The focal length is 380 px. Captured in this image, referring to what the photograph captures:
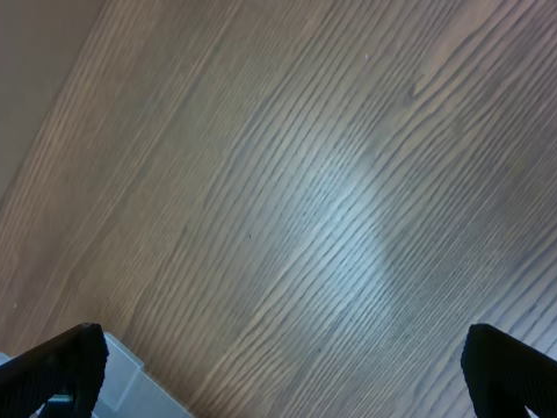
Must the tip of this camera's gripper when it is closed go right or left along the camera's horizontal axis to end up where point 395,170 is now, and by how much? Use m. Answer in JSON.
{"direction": "right", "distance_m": 0.108}

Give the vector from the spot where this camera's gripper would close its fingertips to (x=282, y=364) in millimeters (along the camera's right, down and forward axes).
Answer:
(4, 125, 292)

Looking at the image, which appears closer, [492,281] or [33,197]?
[492,281]

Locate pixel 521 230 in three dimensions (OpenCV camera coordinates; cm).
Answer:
(20.6, 1.8, 31.7)

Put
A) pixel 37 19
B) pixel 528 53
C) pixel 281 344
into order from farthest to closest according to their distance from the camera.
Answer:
pixel 37 19 > pixel 281 344 > pixel 528 53

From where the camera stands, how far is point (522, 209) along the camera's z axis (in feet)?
1.04

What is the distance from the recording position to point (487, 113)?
32.4 centimetres

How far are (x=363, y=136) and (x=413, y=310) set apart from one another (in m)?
0.17

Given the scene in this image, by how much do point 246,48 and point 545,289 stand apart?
14.17 inches

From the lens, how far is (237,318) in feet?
1.32

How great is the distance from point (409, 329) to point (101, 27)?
488mm

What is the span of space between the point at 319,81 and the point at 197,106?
138mm

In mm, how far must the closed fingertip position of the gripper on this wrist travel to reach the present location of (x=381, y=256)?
277

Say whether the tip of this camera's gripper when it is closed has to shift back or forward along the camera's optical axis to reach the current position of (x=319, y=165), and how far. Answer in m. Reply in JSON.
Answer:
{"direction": "forward", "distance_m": 0.278}

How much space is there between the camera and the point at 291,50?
38.1cm

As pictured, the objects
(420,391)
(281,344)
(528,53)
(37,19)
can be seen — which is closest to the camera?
(528,53)

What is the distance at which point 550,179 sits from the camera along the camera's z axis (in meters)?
0.31

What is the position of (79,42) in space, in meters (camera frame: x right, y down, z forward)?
(-0.248, -0.207, 0.464)

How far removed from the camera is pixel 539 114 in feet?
1.02

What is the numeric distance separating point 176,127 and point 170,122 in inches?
0.43

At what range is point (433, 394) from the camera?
34.1 cm

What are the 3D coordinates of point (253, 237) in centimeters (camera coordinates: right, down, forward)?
(-2.6, 3.0, 39.6)

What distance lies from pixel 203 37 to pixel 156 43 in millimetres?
63

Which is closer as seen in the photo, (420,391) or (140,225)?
(420,391)

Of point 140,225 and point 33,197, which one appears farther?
point 33,197

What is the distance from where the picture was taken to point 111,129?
454 millimetres

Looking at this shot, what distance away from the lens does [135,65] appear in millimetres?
443
